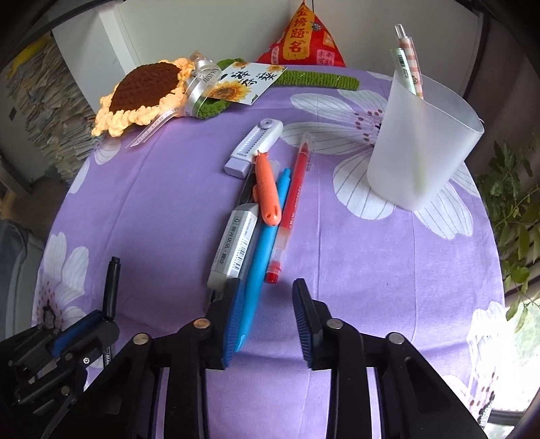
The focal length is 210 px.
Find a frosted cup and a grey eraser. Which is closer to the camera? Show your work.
Frosted cup: at (419, 149), depth ≈ 9.9 cm
Grey eraser: at (234, 247), depth ≈ 13.0 cm
Comparison: 9.9 < 13.0
Closer to the camera: frosted cup
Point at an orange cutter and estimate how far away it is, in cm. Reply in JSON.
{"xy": [266, 189], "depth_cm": 14.3}
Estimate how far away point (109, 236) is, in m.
0.168
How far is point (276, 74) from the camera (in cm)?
22.3
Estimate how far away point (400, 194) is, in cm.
14.0
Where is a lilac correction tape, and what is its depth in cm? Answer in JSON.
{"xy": [252, 145], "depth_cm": 17.7}
